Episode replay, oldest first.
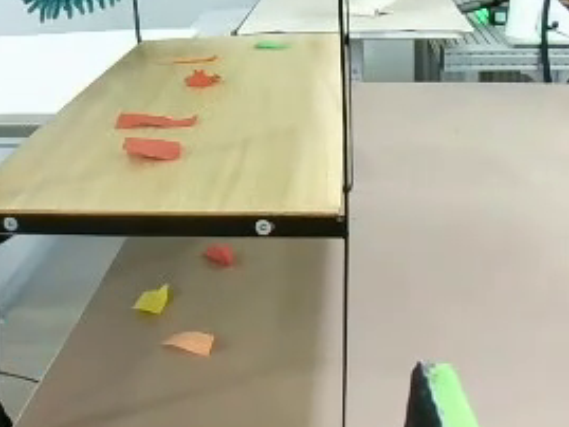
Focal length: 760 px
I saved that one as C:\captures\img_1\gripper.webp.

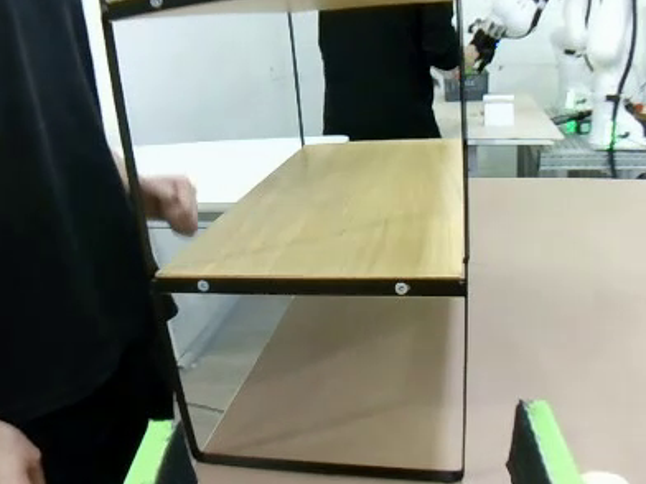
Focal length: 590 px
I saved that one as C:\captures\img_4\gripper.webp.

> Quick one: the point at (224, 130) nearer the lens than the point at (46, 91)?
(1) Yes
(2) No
(2) No
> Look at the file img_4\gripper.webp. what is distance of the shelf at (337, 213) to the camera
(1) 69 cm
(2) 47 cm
(2) 47 cm
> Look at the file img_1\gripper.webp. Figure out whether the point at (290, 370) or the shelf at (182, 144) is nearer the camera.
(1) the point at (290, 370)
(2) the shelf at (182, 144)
(2) the shelf at (182, 144)
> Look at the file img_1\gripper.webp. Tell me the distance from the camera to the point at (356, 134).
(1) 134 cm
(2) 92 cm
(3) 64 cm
(2) 92 cm
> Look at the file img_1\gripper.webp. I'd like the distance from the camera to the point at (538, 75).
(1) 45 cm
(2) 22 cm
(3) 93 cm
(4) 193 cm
(4) 193 cm
